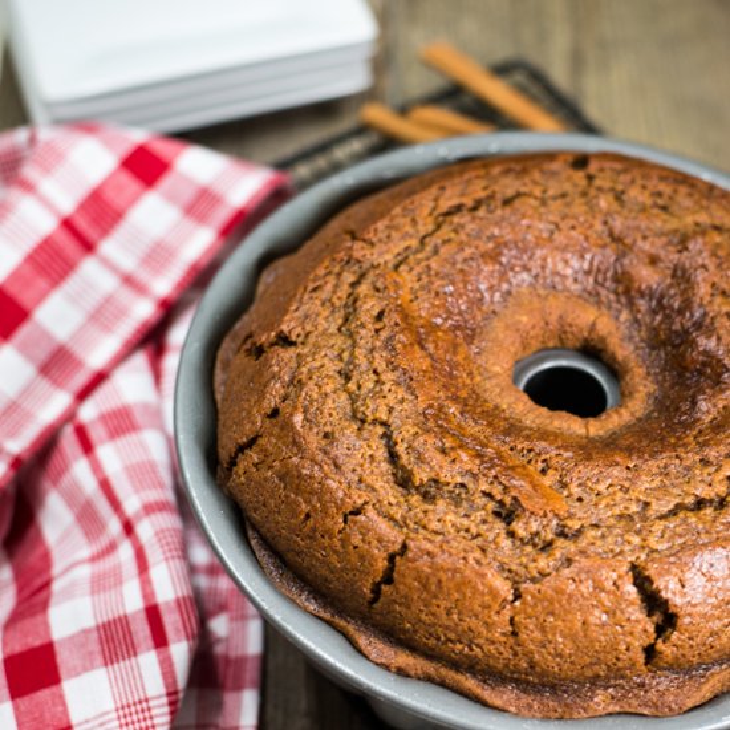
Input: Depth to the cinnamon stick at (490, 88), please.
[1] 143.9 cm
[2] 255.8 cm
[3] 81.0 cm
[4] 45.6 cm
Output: [3] 81.0 cm
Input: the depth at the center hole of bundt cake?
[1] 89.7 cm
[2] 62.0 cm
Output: [2] 62.0 cm
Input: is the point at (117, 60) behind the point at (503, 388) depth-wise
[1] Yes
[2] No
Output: [1] Yes
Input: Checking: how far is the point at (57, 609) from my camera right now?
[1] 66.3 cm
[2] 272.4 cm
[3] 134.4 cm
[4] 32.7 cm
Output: [1] 66.3 cm
